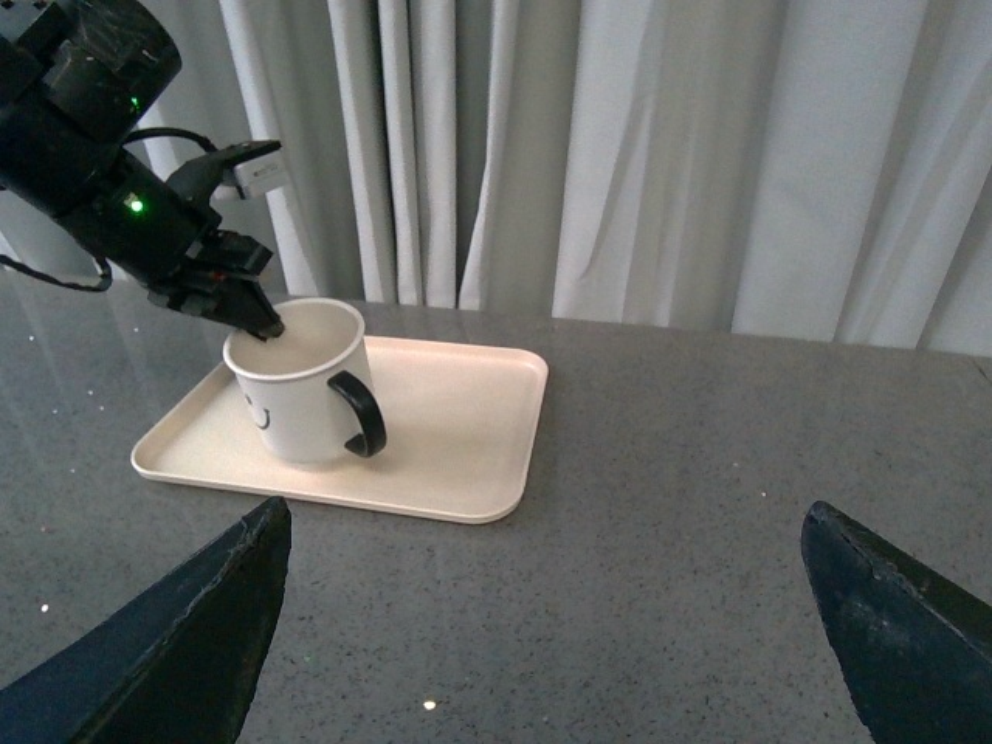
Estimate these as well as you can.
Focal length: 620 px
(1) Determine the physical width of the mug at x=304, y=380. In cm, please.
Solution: 8.7 centimeters
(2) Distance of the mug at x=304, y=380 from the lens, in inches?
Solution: 16.0 inches
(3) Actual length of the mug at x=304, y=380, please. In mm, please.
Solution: 122 millimeters
